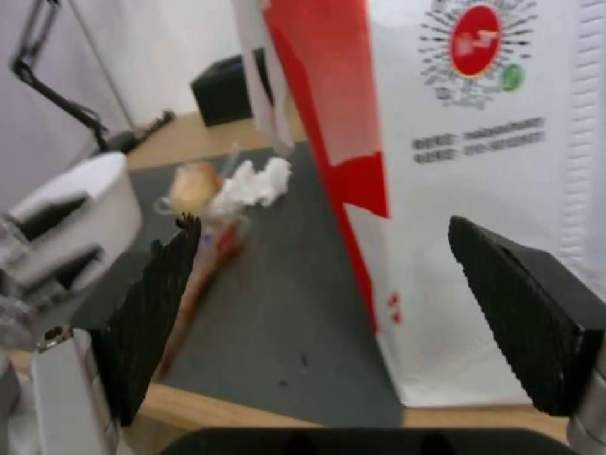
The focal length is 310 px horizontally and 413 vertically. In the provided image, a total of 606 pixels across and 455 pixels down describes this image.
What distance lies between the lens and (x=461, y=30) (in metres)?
0.137

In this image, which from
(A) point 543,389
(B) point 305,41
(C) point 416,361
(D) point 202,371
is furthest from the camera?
(D) point 202,371

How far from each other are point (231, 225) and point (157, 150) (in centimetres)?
52.5

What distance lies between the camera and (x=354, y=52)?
15.9 cm

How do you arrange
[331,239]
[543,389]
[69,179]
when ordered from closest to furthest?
1. [543,389]
2. [331,239]
3. [69,179]

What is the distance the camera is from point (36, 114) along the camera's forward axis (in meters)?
1.146

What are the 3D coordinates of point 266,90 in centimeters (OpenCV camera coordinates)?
(-3.1, -8.7, 25.3)

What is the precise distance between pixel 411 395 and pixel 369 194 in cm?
13.2

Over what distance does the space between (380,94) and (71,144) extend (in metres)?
1.441

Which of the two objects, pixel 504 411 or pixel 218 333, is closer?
pixel 504 411

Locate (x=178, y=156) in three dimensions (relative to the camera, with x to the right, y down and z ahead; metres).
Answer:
(-0.313, -0.138, 0.763)

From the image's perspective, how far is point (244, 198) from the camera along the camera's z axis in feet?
1.658

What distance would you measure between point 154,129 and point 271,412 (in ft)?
2.905

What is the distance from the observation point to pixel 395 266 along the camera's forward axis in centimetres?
19.6

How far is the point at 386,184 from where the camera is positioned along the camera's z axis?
17.6 cm

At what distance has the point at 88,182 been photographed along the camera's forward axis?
605 mm

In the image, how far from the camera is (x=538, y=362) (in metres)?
0.081

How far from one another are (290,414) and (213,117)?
676mm

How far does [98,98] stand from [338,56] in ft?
3.818

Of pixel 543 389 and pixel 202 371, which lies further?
pixel 202 371

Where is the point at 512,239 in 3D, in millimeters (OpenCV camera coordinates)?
(113, 4, 166)

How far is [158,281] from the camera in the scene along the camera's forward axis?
94mm
